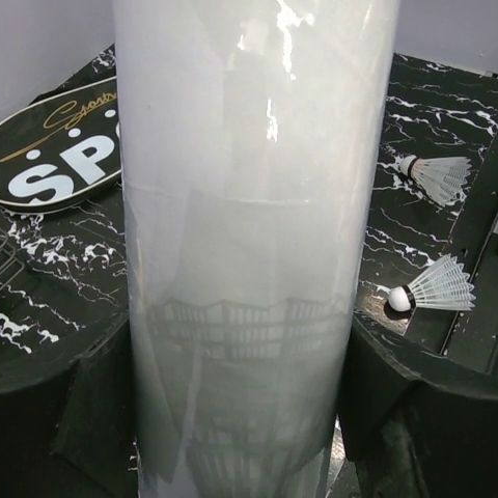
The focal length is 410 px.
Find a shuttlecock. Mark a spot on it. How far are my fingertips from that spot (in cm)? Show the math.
Where the fingertips would meet: at (238, 305), depth ≈ 14.9 cm
Shuttlecock: at (441, 176), depth ≈ 51.6 cm
Ahead = object depth - fingertip depth = 51.6 - 14.9 = 36.7 cm
Right of the fingertips ≈ 25.6 cm
Down from the fingertips ≈ -11.7 cm
Straight-line distance = √(ahead² + right² + down²) = √(36.7² + 25.6² + (-11.7)²) = 46.3 cm
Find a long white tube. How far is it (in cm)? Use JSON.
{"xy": [252, 101], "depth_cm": 7.4}
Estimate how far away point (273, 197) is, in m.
0.079
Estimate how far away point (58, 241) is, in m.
0.544
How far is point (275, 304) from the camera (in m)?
0.086
